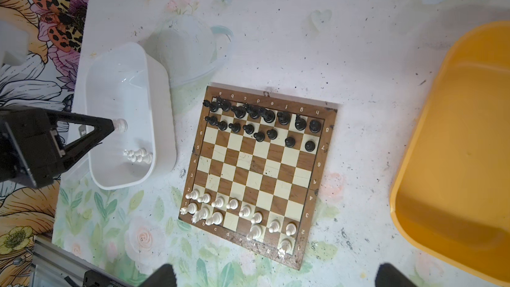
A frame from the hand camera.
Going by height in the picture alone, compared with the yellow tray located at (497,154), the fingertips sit lower.
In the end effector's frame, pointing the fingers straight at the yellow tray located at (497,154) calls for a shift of 0.284 m right and 0.028 m down.
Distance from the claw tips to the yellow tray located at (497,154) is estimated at 0.333 m.
